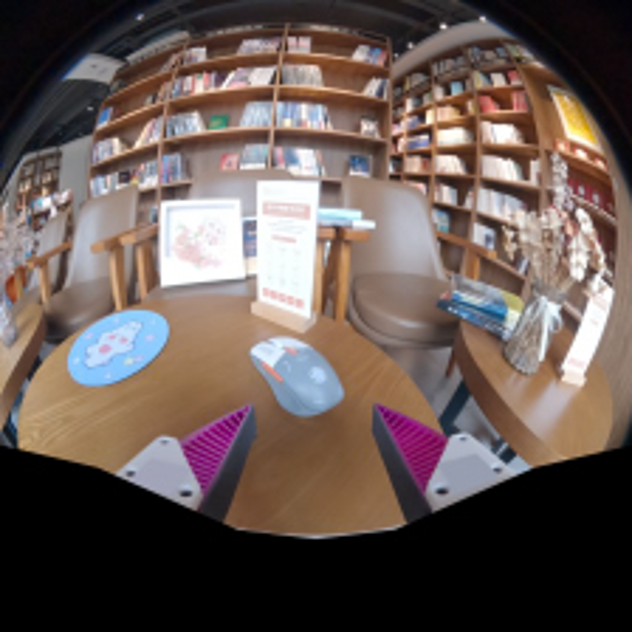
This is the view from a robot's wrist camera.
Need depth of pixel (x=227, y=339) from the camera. About 0.34 metres.
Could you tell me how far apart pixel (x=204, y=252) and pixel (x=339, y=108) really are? About 1.79 metres.
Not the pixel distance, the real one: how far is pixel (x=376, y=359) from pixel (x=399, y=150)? About 3.83 metres.
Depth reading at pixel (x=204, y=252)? About 0.73 metres.
